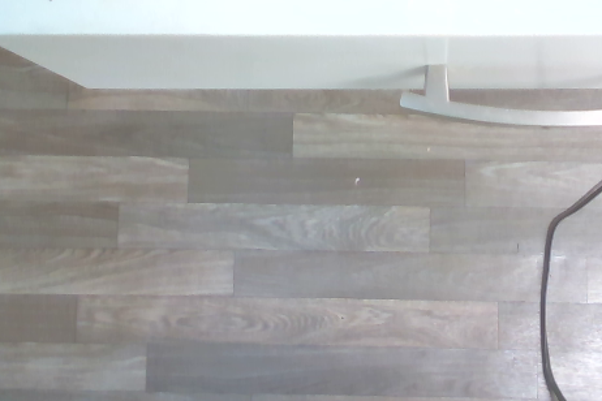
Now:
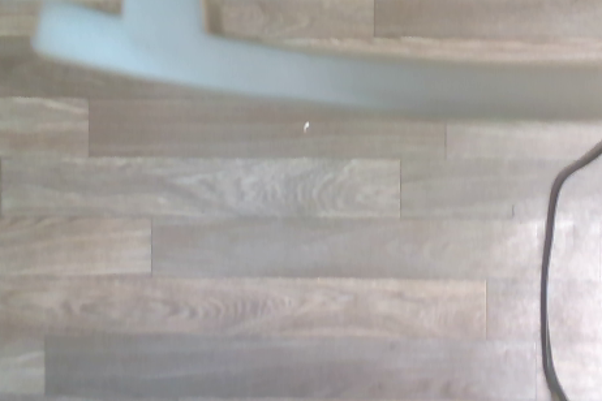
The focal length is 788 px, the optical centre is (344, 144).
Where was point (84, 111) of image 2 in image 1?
[185, 167]
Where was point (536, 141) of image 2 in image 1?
[534, 193]
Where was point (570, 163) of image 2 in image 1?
[561, 211]
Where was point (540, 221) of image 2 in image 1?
[539, 256]
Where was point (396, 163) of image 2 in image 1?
[427, 210]
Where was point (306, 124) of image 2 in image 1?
[357, 179]
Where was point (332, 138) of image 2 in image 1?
[377, 189]
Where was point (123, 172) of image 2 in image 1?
[213, 214]
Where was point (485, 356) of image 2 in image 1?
[497, 362]
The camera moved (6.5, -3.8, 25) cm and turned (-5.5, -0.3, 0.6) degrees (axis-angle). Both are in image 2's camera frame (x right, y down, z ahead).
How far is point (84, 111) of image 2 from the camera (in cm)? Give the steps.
Match in image 1: (185, 167)
Lens distortion: small
Without the rotation = (185, 167) rotated by (5.5, 0.3, -0.6) degrees = (189, 93)
Disparity in x = 189 - 84 = 105 px
Pixels from centre = 189 - 344 = -155 px
Depth = (focal length * move right - pixels from centre * move ahead) / disparity = (788 * 6.5 - (-155) * 25) / 105 = (5122 - (-3875)) / 105 = 8997 / 105 = 85.7 cm
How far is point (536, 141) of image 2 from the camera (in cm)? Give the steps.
Match in image 1: (534, 193)
Lens distortion: small
Without the rotation = (534, 193) rotated by (5.5, 0.3, -0.6) degrees = (538, 115)
Disparity in y = 115 - 141 = -26 px
Pixels from centre = 115 - 144 = -29 px
Depth = (focal length * move down - pixels from centre * move ahead) / disparity = (788 * (-3.8) - (-29) * 25) / (-26) = (-2994.4 - (-725)) / (-26) = -2269.4 / (-26) = 87.3 cm
